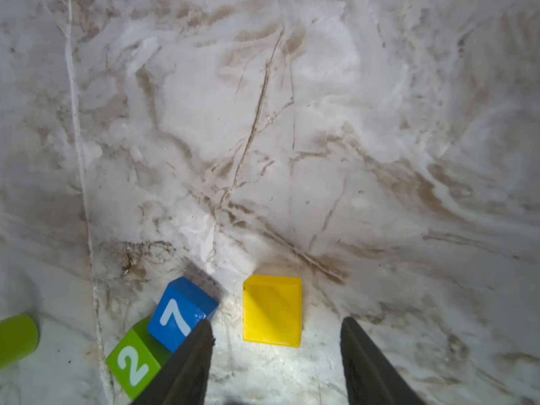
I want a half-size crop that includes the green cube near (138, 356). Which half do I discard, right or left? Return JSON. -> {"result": "right"}
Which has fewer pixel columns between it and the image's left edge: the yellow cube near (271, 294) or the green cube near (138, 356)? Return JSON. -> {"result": "the green cube"}
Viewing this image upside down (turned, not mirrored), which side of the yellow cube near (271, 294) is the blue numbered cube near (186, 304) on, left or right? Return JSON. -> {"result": "right"}
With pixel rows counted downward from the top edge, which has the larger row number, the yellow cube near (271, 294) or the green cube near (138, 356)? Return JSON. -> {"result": "the green cube"}
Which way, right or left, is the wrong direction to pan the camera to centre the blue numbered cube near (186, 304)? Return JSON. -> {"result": "right"}
